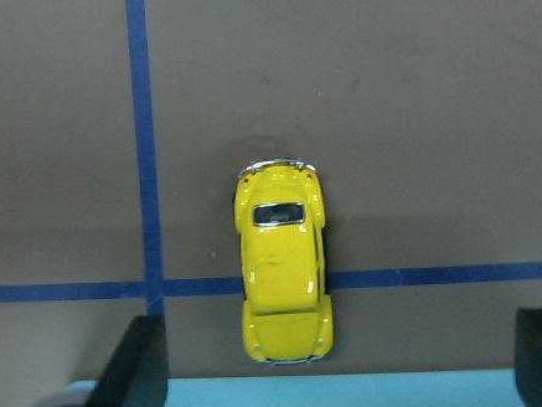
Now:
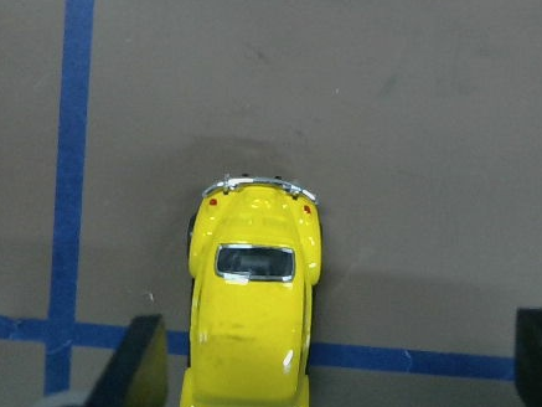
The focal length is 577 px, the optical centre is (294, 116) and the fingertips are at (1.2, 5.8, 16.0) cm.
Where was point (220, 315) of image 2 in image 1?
[260, 250]
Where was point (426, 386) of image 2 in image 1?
[416, 294]
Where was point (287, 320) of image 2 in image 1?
[304, 249]
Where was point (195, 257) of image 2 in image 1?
[239, 219]
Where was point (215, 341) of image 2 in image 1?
[259, 268]
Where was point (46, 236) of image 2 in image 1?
[137, 222]
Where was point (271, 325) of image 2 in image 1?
[294, 252]
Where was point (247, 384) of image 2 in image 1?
[283, 294]
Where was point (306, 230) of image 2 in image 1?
[311, 190]
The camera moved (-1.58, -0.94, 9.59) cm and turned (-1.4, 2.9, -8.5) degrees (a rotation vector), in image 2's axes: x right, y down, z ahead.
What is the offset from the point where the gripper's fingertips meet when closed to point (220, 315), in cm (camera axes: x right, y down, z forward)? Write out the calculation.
Match in image 1: (260, 250)
Lens distortion: small
With the camera's turn undone = (260, 250) rotated by (1.4, -2.9, 8.5) degrees = (213, 227)
Disparity in y = 227 − 315 = -88 px
Pixels from centre = 227 − 116 = 111 px
Depth = (focal length × move down − pixels from centre × move ahead) / disparity = (577 × (-0.94) − 111 × 9.59) / (-88) = (-542.38 − 1064.49) / (-88) = -1606.87 / (-88) = 18.3 cm
Right of the camera = (x − centre x) × depth / focal length = (220 − 294) × 18.3 / 577 = -2.3 cm
Down from the camera = (y − centre y) × depth / focal length = (315 − 116) × 18.3 / 577 = 6.3 cm
From the fingertips = (right, down, depth) − fingertips = (-2.3, 6.3, 18.3) − (1.2, 5.8, 16.0) = (-3.5, 0.5, 2.3) cm
Would closing now pinch that exact spot? no
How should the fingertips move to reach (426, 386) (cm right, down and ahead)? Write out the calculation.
Match in image 1: (416, 294)
Lens distortion: small
With the camera's turn undone = (416, 294) rotated by (1.4, -2.9, 8.5) degrees = (359, 291)
Disparity in y = 291 − 386 = -95 px
Pixels from centre = 291 − 116 = 175 px
Depth = (focal length × move down − pixels from centre × move ahead) / disparity = (577 × (-0.94) − 175 × 9.59) / (-95) = (-542.38 − 1678.25) / (-95) = -2220.63 / (-95) = 23.4 cm
Right of the camera = (x − centre x) × depth / focal length = (426 − 294) × 23.4 / 577 = 5.4 cm
Down from the camera = (y − centre y) × depth / focal length = (386 − 116) × 23.4 / 577 = 10.9 cm
From the fingertips = (right, down, depth) − fingertips = (5.4, 10.9, 23.4) − (1.2, 5.8, 16.0) = (4.2, 5.1, 7.4) cm
Would closing now pinch that exact spot? no
